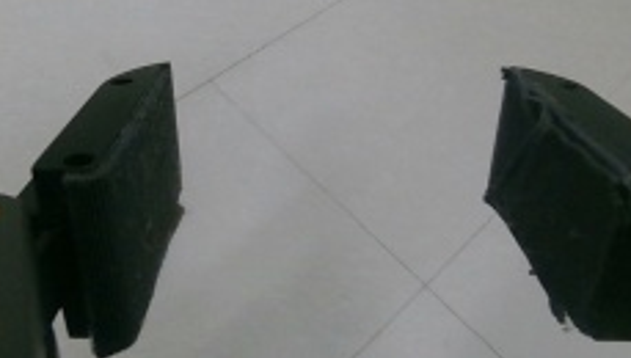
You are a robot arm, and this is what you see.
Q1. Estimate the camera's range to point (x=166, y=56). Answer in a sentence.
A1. The depth of point (x=166, y=56) is 193 mm.

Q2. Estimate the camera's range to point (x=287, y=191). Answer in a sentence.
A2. The depth of point (x=287, y=191) is 173 mm.

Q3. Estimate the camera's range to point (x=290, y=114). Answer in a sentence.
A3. The depth of point (x=290, y=114) is 188 mm.

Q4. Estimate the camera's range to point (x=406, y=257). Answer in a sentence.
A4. The depth of point (x=406, y=257) is 167 mm.

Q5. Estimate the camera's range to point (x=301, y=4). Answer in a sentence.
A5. The depth of point (x=301, y=4) is 212 mm.

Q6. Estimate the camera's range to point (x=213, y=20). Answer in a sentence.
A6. The depth of point (x=213, y=20) is 204 mm.

